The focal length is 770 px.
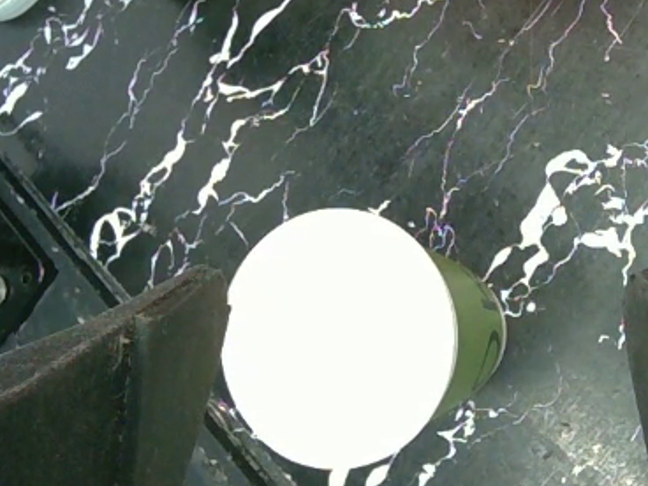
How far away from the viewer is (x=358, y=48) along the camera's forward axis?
401 millimetres

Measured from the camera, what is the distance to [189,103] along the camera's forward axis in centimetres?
45.4

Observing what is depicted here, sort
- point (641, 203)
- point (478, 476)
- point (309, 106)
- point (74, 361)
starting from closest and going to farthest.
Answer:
point (74, 361) < point (641, 203) < point (478, 476) < point (309, 106)

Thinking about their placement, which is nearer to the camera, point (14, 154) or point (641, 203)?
point (641, 203)

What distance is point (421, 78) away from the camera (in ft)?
1.247

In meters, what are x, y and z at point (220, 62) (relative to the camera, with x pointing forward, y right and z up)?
(0.445, -0.057, 0.103)

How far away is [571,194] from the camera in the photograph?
1.103 feet

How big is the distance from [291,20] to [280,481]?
243 mm

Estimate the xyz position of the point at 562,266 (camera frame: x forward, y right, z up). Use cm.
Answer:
(33.5, 10.8, -1.1)

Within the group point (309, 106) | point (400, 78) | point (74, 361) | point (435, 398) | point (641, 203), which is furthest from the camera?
point (309, 106)

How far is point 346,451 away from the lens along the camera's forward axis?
259 mm

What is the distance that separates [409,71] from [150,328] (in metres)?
0.289

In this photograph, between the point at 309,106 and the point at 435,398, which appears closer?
the point at 435,398

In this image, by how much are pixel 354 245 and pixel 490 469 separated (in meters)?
0.144

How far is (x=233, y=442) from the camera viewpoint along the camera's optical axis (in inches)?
16.48

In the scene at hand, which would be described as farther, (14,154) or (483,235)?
(14,154)

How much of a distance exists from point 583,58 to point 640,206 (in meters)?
0.075

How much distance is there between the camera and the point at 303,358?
270 millimetres

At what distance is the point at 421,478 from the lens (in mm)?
361

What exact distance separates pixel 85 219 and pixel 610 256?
12.21 inches

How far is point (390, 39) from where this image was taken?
0.392m

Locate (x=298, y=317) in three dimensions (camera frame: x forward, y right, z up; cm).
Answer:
(27.3, -0.8, -2.6)

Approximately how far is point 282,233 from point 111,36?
0.269m
